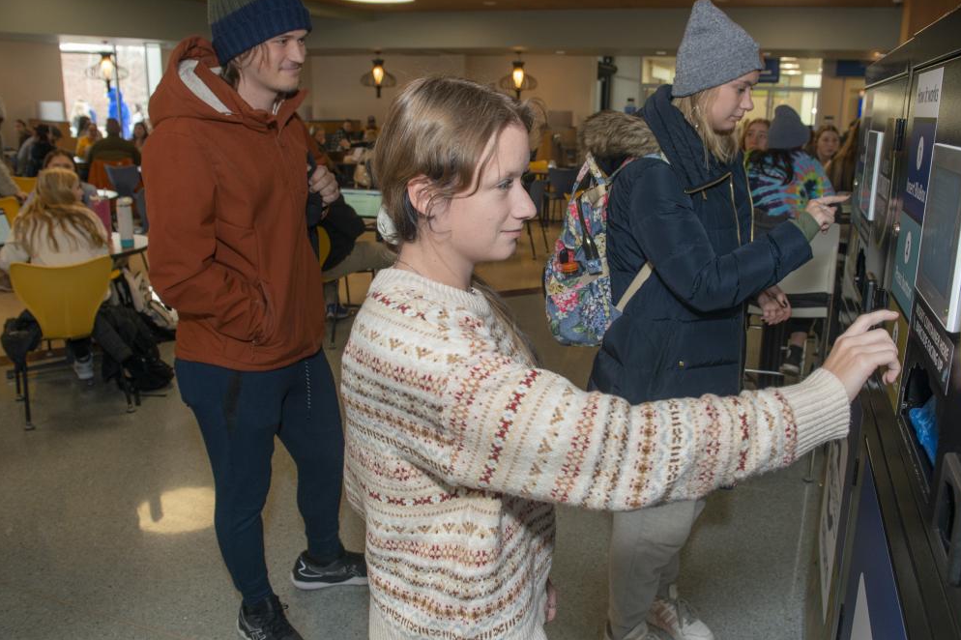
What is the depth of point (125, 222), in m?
4.881
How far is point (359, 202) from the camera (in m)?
6.250
